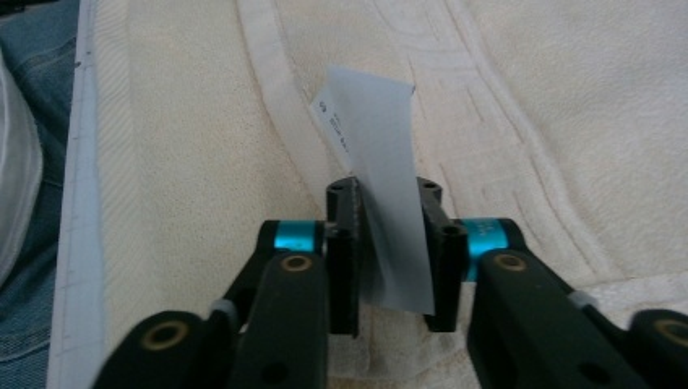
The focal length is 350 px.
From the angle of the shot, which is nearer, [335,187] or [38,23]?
[335,187]

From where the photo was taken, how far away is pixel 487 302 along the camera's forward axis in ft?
0.220

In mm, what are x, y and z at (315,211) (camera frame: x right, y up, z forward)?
(-10, -7, 133)

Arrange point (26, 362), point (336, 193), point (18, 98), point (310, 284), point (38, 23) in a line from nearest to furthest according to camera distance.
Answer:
point (310, 284) < point (336, 193) < point (26, 362) < point (18, 98) < point (38, 23)

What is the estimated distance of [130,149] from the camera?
0.134 m

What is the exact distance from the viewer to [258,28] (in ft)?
0.562

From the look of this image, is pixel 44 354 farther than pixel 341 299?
Yes

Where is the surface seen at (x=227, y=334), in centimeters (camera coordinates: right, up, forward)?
(-2.1, -2.5, 6.3)

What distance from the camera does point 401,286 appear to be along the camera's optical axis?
3.66 inches

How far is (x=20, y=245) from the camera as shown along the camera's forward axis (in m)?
0.201

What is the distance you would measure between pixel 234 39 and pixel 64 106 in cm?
18.3

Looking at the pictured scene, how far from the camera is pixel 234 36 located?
0.171m

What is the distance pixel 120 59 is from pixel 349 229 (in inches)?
5.56

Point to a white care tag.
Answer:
[382,170]

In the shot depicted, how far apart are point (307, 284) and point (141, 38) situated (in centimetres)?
15.8

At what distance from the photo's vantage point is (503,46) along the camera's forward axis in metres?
0.166

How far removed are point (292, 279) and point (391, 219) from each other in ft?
0.126

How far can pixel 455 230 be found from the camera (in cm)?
8.1
